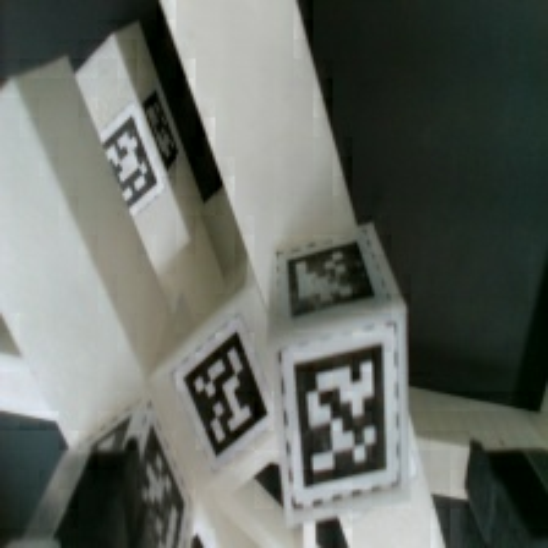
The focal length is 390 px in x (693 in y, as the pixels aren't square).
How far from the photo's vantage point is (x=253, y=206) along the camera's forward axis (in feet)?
0.36

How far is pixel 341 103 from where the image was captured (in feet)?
0.67

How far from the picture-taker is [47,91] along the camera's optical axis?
0.11 meters

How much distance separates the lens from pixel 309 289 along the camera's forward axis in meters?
0.10

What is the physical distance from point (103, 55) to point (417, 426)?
19.2 centimetres

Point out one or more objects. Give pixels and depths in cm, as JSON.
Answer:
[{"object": "long white leg", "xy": [245, 123], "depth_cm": 10.5}]

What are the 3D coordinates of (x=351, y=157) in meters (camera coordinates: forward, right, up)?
(0.210, 0.040, 0.034)

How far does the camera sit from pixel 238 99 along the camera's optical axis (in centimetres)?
10.4

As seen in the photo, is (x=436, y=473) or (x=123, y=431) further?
(x=436, y=473)

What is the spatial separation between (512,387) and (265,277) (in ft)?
0.66

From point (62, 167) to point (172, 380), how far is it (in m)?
0.05

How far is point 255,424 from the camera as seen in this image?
0.13 meters

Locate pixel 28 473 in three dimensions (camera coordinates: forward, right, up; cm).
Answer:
(25.5, -16.4, -7.5)

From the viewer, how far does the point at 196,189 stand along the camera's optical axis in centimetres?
21.0

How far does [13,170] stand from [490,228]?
0.734 ft

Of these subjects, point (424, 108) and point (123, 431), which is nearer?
point (123, 431)

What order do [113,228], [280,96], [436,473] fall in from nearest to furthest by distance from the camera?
1. [280,96]
2. [113,228]
3. [436,473]

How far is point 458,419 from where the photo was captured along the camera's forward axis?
0.751ft
